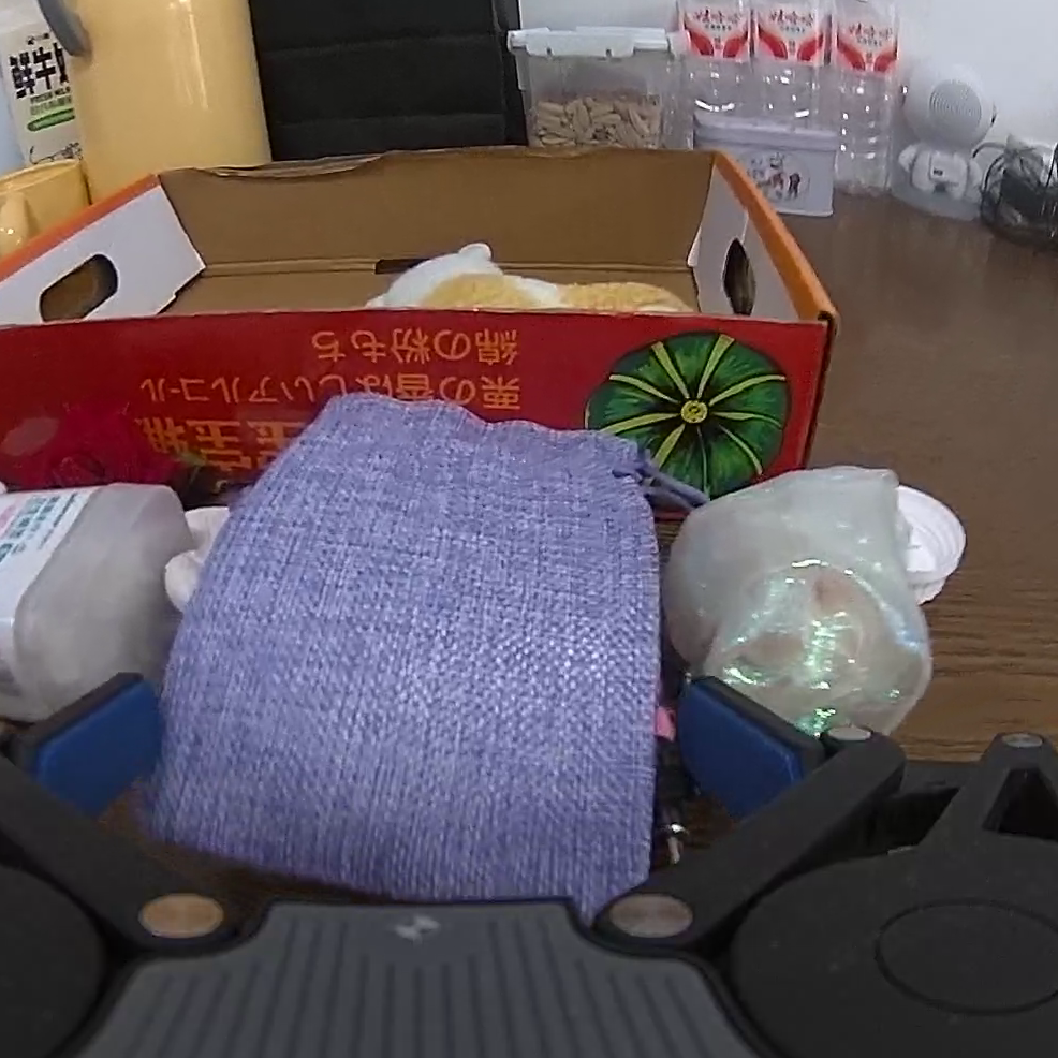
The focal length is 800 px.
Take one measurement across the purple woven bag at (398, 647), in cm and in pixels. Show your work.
Real span ≈ 9.4 cm
Endpoints: (181, 626), (656, 674)
Span in the image = sqrt((656 - 181)^2 + (674 - 626)^2) = 477 px
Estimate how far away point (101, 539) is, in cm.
18.5
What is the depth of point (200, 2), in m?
0.442
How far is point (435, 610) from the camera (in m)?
0.156
